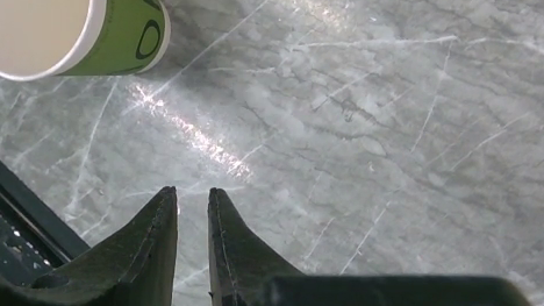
Tell me how far the end effector's fingertips are from the green paper cup at 51,8. Answer in a sentence.

The distance separating the green paper cup at 51,8 from the fingertips is 16.1 centimetres.

